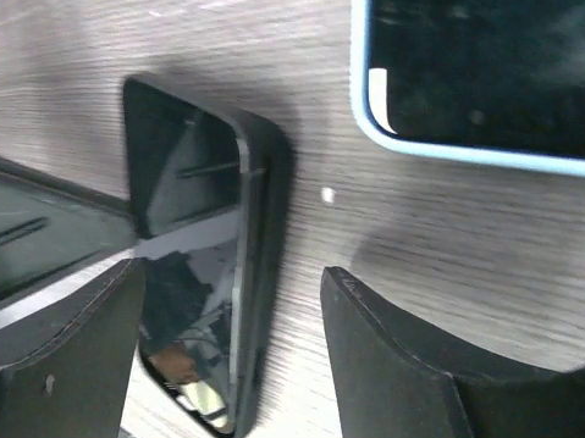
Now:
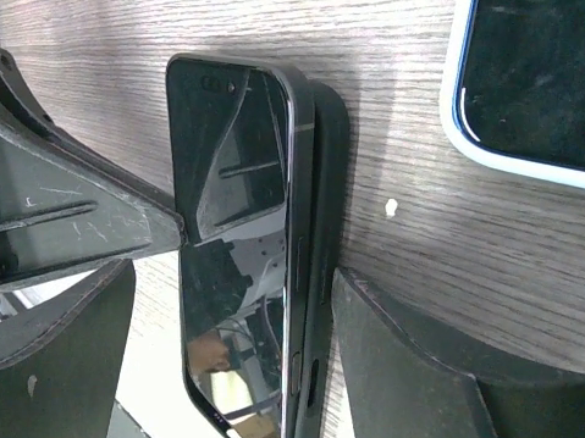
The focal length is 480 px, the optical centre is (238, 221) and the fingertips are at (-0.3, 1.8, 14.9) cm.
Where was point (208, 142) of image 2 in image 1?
[162, 151]
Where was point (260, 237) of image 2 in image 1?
[217, 245]
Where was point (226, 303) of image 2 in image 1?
[188, 311]
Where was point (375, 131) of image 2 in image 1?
[305, 129]
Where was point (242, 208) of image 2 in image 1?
[198, 206]
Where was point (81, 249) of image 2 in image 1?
[40, 265]
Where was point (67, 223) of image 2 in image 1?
[22, 243]
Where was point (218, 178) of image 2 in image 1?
[174, 179]
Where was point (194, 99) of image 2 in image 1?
[147, 115]
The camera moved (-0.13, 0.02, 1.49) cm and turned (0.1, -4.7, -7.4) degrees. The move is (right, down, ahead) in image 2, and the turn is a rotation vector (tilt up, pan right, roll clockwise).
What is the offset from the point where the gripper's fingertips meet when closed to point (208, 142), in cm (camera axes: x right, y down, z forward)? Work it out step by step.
Same point in image 1: (162, 151)
Lens distortion: small
Without the rotation = (162, 151) rotated by (-0.1, 4.7, 7.4) degrees = (211, 146)
Shift in y = 146 − 142 = 4 px, too small to triangulate
Estimated depth ≈ 15.7 cm
Right of the camera = (x − centre x) × depth ÷ focal length = (208 − 238) × 15.7 ÷ 480 = -1.0 cm
Down from the camera = (y − centre y) × depth ÷ focal length = (142 − 221) × 15.7 ÷ 480 = -2.6 cm
Offset = (right, down, depth) − fingertips = (-1.0, -2.6, 15.7) − (-0.3, 1.8, 14.9) = (-0.7, -4.4, 0.8) cm
Between the fingers? no
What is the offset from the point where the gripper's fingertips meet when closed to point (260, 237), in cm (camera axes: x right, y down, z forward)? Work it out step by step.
Same point in image 1: (217, 245)
Lens distortion: small
Without the rotation = (217, 245) rotated by (-0.1, 4.7, 7.4) degrees = (253, 245)
Shift in y = 245 − 237 = 8 px, too small to triangulate
Estimated depth ≈ 14.7 cm
Right of the camera = (x − centre x) × depth ÷ focal length = (260 − 238) × 14.7 ÷ 480 = 0.7 cm
Down from the camera = (y − centre y) × depth ÷ focal length = (237 − 221) × 14.7 ÷ 480 = 0.5 cm
Offset = (right, down, depth) − fingertips = (0.7, 0.5, 14.7) − (-0.3, 1.8, 14.9) = (1.0, -1.3, -0.2) cm
Between the fingers? maybe
